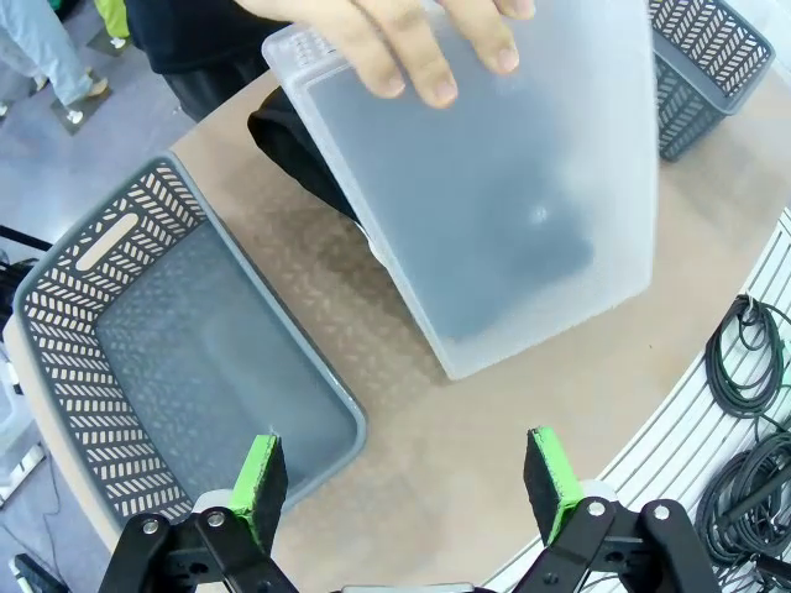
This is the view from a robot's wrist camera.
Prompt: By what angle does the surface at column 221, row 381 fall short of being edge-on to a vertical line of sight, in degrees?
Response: 90°

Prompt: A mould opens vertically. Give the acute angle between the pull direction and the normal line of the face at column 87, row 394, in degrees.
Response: 88°

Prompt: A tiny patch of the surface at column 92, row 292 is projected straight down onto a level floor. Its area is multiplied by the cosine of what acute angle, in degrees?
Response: 88°

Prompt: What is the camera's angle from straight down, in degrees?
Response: 14°

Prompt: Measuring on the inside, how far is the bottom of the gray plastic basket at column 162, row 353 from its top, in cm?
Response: 12.3 cm

